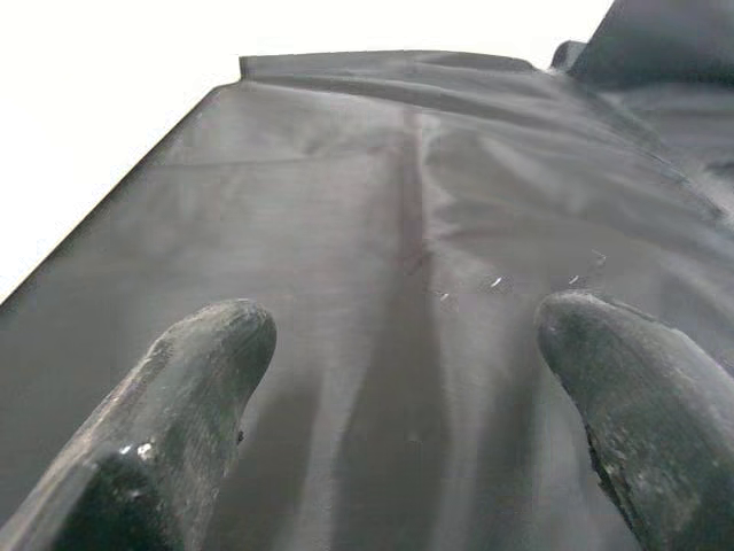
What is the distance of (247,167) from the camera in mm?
291

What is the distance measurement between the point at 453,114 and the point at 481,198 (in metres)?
0.12

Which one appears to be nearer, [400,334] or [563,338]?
[563,338]

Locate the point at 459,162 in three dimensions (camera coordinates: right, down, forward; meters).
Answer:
(0.059, -0.068, 0.294)

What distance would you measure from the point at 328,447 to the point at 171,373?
88mm

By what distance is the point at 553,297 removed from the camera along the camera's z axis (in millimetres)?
103

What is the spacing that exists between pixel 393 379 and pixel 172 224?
5.86 inches

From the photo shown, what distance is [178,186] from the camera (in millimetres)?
267

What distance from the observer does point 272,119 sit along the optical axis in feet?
1.14

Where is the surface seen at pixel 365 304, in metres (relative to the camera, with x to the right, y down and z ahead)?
(-0.001, 0.014, 0.195)

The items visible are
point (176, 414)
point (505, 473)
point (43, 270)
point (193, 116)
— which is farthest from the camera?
point (193, 116)

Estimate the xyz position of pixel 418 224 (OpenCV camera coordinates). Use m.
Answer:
(0.027, -0.024, 0.242)

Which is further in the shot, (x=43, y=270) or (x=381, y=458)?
(x=43, y=270)

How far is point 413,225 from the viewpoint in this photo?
241 millimetres

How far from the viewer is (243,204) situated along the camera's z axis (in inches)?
10.13

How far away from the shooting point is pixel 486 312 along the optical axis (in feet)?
0.61

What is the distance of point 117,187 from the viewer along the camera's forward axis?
0.26 m

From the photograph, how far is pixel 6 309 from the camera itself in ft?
0.61

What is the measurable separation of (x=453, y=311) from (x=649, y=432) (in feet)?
0.39

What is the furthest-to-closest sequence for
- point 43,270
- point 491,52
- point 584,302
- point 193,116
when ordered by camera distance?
point 491,52 > point 193,116 > point 43,270 > point 584,302

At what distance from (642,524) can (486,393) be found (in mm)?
84

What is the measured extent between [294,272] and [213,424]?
144mm

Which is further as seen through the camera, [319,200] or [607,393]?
[319,200]
